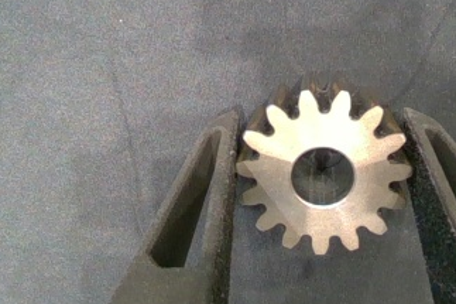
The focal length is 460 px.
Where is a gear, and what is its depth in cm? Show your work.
Location: (324, 170)
Edges: (310, 236), (341, 85)
Size in pixels = √((341 - 310)² + (236 - 85)²) = 154 px
Physical size ≈ 3.8 cm
Depth = focal length · physical size / size in pixels = 460 · 3.8 / 154 = 11.4 cm
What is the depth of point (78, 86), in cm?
13.4
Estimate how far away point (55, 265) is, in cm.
15.7
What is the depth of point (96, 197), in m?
0.147
